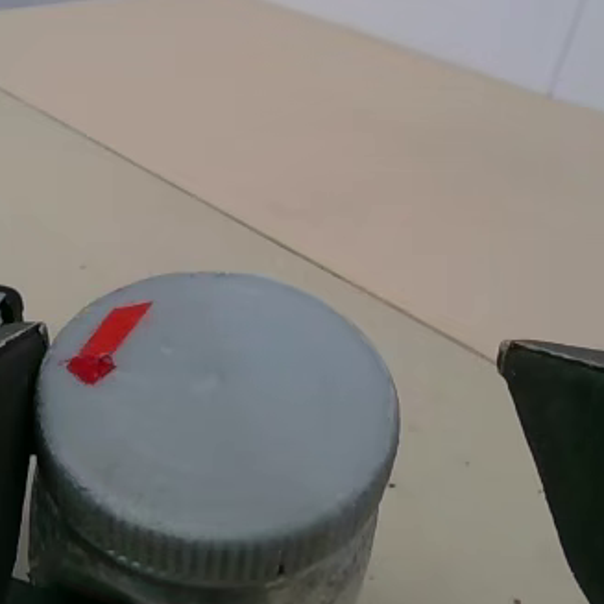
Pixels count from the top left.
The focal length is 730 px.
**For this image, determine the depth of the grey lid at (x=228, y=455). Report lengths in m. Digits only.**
0.084

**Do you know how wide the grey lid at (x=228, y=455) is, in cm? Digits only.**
4.4

